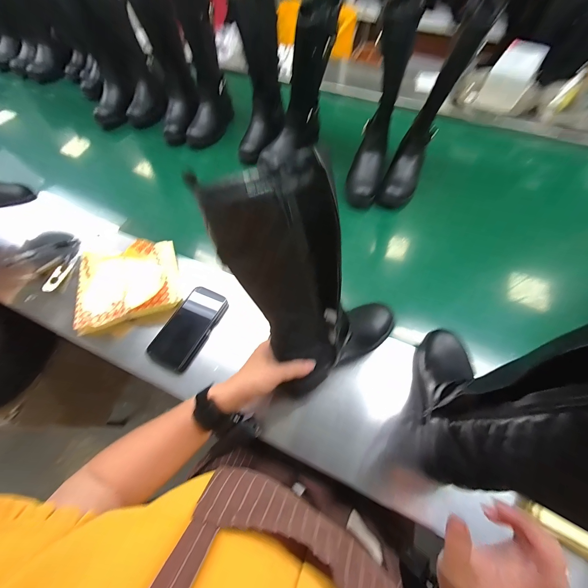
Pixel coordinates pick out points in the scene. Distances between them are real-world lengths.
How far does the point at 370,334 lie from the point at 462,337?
1.264 meters

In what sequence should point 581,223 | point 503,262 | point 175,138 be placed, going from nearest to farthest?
point 175,138
point 581,223
point 503,262

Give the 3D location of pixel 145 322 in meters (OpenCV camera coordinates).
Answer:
(-0.296, 0.057, 0.517)

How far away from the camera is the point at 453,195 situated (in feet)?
4.023

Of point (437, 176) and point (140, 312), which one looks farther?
point (437, 176)

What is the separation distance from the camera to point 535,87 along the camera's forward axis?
31.46 inches

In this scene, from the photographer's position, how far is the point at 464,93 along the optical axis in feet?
2.909

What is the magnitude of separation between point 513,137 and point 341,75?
4.515 ft

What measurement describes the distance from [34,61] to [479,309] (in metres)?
2.284

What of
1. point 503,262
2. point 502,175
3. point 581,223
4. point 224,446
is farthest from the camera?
point 503,262

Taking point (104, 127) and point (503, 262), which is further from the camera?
point (503, 262)

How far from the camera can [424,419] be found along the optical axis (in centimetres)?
41.3

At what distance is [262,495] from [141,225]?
1916 mm

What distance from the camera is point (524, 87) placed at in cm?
79.4

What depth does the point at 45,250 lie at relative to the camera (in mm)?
594

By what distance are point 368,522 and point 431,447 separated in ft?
0.548

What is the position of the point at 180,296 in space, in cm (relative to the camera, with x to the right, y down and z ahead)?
(-23.2, 0.5, 52.8)

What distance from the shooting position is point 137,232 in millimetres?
1741

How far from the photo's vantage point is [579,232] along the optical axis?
0.965 meters

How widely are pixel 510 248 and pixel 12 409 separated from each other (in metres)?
1.832

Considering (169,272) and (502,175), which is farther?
(502,175)

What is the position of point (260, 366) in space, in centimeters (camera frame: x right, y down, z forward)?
(-4.8, 10.2, 36.2)

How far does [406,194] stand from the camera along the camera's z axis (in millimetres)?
682
